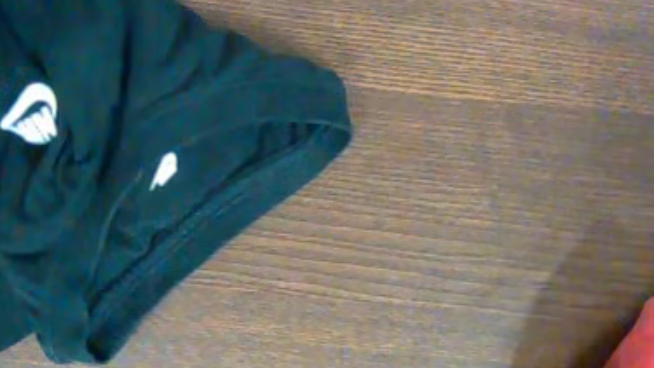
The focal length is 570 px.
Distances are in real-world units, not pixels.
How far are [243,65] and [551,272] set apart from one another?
0.178 m

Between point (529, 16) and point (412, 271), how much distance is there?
0.138 metres

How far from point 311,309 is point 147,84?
12.8cm

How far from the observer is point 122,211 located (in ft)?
0.835

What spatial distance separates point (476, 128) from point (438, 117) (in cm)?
2.0

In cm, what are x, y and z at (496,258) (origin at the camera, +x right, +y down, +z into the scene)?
(8.3, 3.7, 27.5)

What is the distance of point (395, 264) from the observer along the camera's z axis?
0.903 ft

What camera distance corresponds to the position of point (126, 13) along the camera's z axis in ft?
0.828

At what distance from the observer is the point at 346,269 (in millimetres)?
275

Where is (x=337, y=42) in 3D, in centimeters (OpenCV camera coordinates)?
(0.5, -6.8, 28.0)

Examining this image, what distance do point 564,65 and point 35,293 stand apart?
275 millimetres

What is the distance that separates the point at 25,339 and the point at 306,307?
13.8cm

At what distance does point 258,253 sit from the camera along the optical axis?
10.85 inches

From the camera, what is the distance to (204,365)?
27.3 cm

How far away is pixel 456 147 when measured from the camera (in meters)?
0.278

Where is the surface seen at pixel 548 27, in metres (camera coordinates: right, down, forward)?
(0.109, -0.077, 0.280)

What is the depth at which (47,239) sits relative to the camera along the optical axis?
0.257m

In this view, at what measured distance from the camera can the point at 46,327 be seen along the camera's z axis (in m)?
0.259
